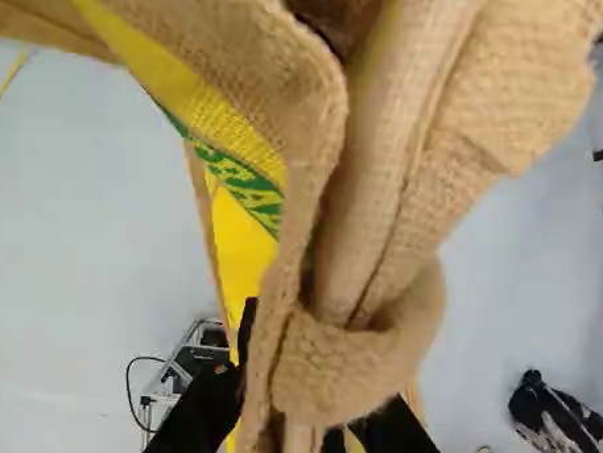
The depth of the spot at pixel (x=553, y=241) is 1.25 m.
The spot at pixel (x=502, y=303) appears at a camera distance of 1.27 m.
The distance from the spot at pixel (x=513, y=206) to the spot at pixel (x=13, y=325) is 1.97 m.
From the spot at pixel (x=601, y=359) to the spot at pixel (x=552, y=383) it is 0.23 m.
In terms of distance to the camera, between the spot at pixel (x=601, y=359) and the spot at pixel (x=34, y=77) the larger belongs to the spot at pixel (x=601, y=359).
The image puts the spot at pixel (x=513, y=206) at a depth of 1.23 m.
